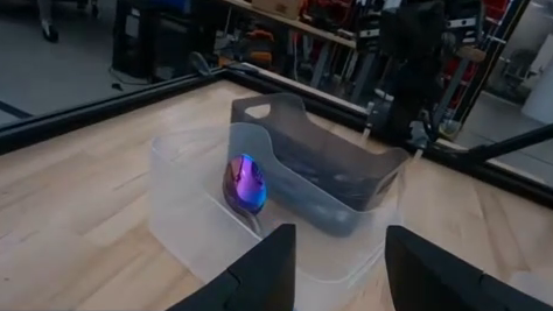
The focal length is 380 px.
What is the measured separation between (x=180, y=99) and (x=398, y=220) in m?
0.381

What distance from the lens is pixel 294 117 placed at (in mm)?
530

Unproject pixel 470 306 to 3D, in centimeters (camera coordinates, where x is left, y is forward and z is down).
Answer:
(-3.2, 5.8, 2.5)

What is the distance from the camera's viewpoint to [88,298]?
256 millimetres

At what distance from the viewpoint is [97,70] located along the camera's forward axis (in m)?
2.955

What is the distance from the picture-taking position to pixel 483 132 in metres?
4.043

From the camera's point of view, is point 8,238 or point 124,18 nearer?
point 8,238

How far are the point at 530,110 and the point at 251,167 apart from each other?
4.940 m

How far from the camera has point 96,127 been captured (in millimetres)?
465

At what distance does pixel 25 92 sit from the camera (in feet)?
7.657

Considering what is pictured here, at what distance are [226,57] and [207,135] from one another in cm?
255.6

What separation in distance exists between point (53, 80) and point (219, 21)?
1.261 m

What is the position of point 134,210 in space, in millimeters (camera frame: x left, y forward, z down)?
(126, 349, 50)

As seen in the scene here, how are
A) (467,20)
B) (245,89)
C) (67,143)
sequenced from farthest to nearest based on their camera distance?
(245,89), (467,20), (67,143)

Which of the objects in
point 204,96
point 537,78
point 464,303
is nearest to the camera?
point 464,303

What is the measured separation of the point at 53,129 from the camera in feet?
1.366

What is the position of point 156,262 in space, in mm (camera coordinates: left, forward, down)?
(93, 300, 84)

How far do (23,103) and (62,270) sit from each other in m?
2.331

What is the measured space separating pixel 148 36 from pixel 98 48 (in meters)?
0.699

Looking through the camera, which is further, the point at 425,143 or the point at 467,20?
the point at 425,143

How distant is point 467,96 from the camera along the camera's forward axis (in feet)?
13.262

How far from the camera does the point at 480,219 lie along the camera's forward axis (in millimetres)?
524

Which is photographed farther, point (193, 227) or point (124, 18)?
point (124, 18)
